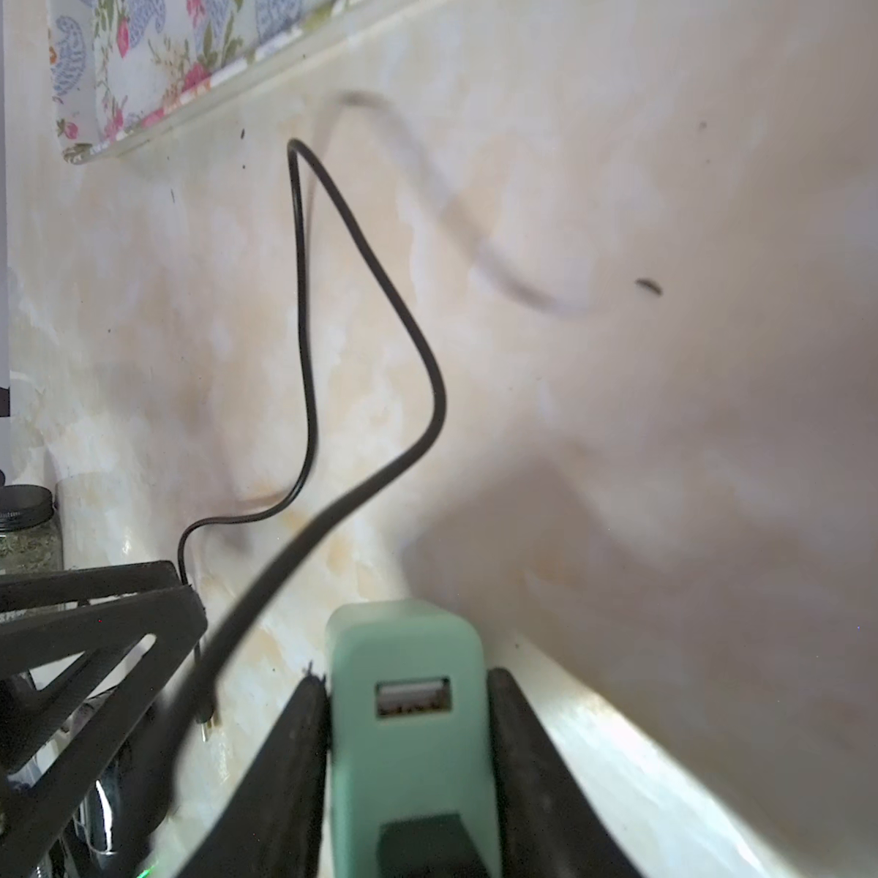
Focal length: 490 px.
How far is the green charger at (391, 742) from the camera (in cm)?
8.0
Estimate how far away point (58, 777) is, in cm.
13.5
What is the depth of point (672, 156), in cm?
8.2
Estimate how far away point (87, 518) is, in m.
0.299
